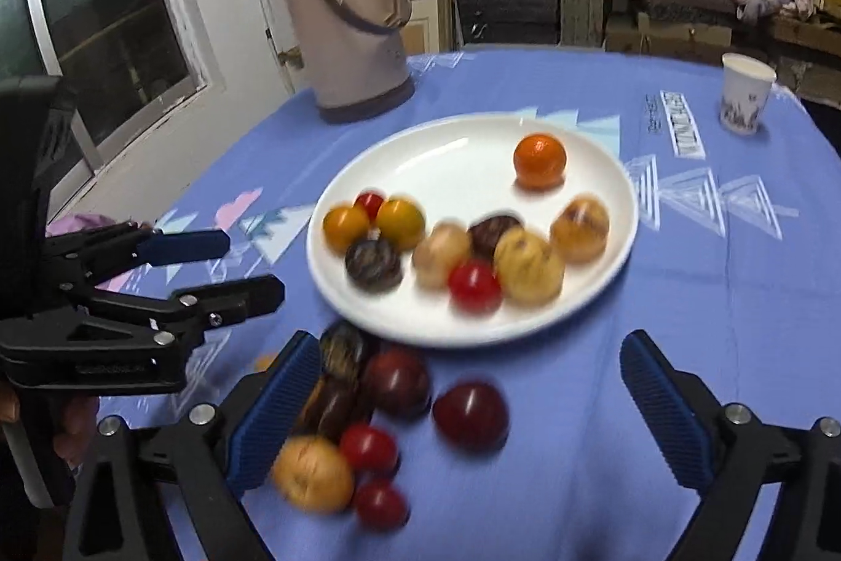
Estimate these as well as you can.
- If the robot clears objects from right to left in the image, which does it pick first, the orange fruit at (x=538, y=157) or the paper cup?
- the paper cup
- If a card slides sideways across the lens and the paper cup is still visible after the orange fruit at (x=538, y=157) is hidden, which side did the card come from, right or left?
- left
